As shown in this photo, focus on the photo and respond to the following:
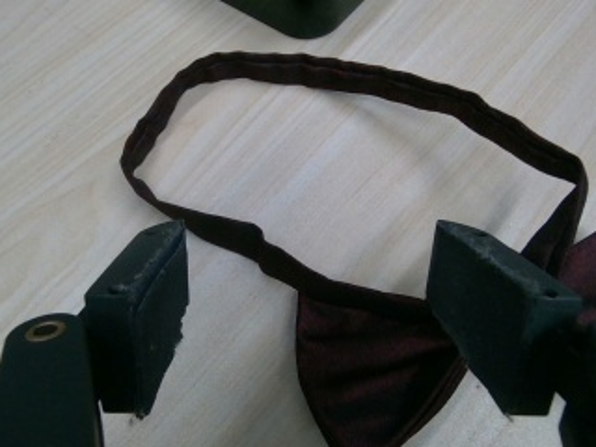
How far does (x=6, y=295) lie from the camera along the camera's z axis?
0.485 feet

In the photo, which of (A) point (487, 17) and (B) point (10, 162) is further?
(A) point (487, 17)

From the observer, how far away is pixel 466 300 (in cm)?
8.8

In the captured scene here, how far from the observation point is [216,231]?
0.155 m

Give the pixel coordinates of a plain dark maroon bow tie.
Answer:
(364, 360)

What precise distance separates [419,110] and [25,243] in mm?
174

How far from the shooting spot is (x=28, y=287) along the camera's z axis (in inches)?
5.86

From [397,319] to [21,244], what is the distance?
5.83 inches

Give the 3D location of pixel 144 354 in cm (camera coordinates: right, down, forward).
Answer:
(-2.7, 2.3, 7.0)

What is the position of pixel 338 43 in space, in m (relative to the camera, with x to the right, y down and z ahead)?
(0.019, -0.086, 0.194)

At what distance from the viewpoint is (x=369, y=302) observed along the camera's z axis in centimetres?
14.0

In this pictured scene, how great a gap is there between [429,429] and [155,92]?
0.575 feet

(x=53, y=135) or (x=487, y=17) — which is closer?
(x=53, y=135)

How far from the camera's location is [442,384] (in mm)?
127

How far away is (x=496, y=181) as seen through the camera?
16.4cm

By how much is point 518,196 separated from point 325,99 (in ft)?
0.290

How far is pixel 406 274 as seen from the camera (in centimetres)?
15.0

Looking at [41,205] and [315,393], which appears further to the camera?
[41,205]
